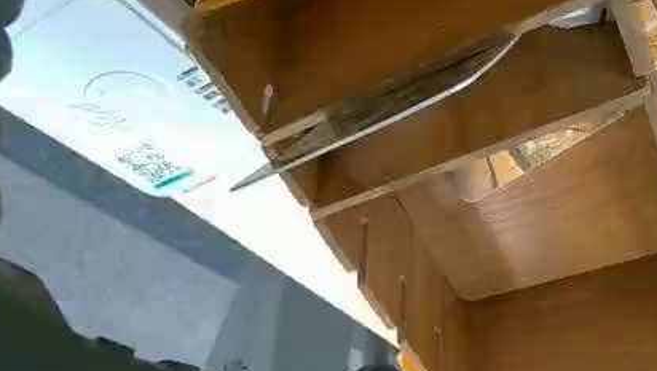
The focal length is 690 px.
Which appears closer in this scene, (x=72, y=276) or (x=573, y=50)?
(x=573, y=50)

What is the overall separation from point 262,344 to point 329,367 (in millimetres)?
146

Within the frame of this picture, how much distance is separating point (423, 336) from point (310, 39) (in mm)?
104

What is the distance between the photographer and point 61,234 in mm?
1866

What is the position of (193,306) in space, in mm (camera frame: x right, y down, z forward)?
(-395, 368, 2156)

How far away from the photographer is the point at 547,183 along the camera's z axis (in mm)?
227

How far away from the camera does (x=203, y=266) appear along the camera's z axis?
1.95m

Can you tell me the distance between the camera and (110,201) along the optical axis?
1.73m

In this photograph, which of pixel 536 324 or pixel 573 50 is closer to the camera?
pixel 573 50

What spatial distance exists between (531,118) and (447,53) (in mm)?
26

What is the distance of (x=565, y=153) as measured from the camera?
21.9 centimetres

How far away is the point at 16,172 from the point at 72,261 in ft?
1.26

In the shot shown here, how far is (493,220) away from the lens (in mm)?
242

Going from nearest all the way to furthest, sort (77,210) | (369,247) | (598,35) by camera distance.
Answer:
(598,35) < (369,247) < (77,210)

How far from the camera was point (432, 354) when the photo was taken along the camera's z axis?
23.4cm

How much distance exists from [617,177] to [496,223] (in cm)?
4.6

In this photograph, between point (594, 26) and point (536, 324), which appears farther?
point (536, 324)

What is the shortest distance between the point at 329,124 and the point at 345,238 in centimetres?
4.3

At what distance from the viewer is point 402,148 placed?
7.54 inches

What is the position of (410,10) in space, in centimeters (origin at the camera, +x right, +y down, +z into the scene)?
(2.2, -4.6, 18.4)

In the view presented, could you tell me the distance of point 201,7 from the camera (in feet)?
0.62

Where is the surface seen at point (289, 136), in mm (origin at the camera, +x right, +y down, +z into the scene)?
(-10, -13, 192)

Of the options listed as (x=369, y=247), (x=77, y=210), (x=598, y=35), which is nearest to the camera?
(x=598, y=35)
